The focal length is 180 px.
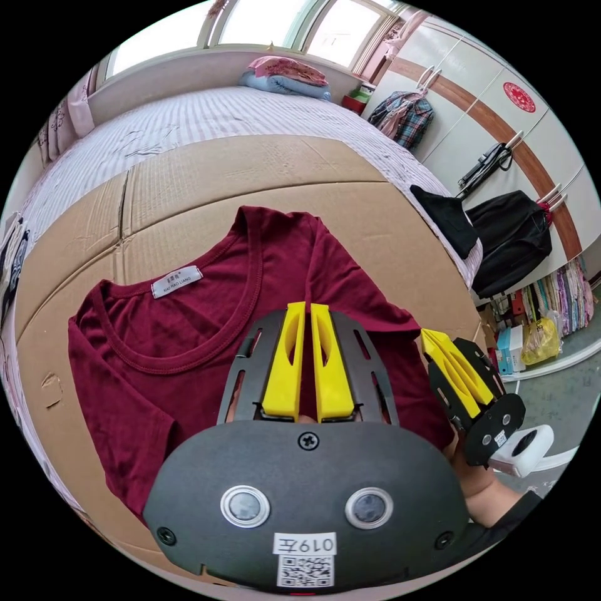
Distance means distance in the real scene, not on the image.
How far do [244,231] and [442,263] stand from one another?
2.334 feet

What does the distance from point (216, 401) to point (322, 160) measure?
82.2cm

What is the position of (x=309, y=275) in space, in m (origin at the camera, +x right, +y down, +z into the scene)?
(0.011, -0.059, 0.343)

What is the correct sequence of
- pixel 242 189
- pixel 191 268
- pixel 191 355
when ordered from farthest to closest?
1. pixel 242 189
2. pixel 191 268
3. pixel 191 355

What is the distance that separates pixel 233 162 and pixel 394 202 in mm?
619

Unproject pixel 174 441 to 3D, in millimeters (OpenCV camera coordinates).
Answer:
(-217, 229, 194)

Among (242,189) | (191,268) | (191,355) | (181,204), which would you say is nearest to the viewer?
(191,355)

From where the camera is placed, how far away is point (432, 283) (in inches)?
19.59

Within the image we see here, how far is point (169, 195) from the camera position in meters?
0.336

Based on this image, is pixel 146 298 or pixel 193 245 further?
pixel 193 245

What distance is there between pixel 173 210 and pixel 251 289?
308mm

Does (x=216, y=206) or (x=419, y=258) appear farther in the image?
(x=419, y=258)

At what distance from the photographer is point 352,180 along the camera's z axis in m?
0.563

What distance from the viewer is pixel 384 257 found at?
46.0cm

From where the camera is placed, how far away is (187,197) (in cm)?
34.9

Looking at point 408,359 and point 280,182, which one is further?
point 280,182

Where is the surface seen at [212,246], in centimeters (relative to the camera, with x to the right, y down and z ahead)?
(-18.9, -12.0, 32.7)

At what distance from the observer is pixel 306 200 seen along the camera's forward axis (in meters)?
0.449

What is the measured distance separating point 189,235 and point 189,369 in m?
0.277

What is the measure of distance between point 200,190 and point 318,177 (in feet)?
1.245

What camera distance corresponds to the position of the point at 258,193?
41.0 centimetres

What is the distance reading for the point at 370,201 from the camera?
0.542 metres

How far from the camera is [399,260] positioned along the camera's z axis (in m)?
0.478
